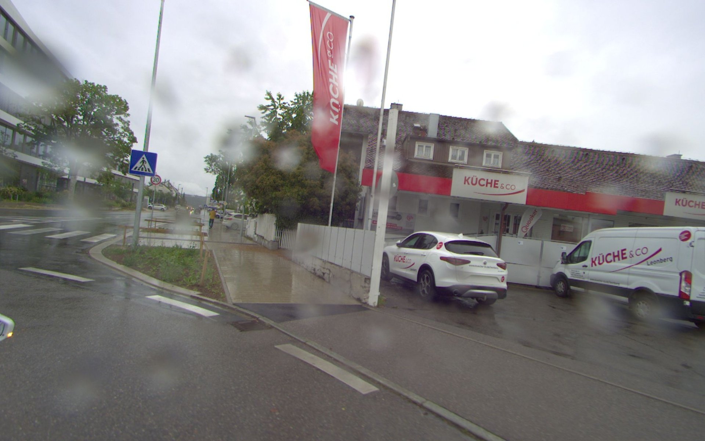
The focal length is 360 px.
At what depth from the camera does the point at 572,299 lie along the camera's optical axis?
1231cm

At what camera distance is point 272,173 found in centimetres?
1566

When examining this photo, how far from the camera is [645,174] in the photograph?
19558 mm

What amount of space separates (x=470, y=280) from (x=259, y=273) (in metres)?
5.38

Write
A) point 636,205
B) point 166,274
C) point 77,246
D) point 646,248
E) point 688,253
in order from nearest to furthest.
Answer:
point 166,274 → point 688,253 → point 646,248 → point 77,246 → point 636,205

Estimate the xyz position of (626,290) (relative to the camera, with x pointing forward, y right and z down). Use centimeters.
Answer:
(993, 747, 159)

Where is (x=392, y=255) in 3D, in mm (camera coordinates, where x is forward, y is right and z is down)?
(10872, 1163, 712)

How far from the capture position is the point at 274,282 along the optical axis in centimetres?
876

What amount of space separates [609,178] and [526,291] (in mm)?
10091

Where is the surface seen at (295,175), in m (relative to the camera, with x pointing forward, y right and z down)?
(15.51, -2.50, -2.24)

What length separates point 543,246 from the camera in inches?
554

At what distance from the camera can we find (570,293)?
1219 cm

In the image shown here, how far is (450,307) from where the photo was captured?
328 inches

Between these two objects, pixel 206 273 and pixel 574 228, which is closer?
pixel 206 273

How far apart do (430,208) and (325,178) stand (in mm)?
5047

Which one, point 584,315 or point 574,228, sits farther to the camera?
point 574,228

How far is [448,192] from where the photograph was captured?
13473mm

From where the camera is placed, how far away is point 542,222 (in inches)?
699

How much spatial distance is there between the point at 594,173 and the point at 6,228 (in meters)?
26.2

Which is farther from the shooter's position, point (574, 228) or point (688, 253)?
point (574, 228)

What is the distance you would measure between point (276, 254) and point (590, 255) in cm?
1139

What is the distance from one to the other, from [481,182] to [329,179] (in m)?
6.33

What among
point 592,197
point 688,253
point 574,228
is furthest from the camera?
point 574,228
